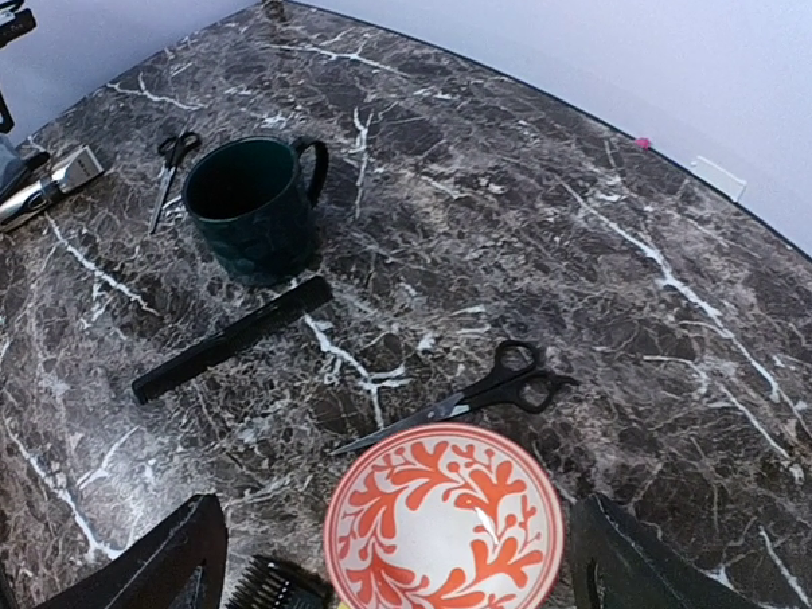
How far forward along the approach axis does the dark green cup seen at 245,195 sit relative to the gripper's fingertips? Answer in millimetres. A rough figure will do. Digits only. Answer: 297
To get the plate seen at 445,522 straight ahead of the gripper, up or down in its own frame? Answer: down
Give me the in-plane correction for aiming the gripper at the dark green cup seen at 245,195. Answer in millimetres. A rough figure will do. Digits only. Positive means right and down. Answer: -126, -3
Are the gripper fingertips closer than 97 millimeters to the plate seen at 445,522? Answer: No
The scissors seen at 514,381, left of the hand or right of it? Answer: right
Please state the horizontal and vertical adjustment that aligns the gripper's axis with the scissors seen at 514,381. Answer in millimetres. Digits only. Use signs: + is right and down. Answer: 76, 91
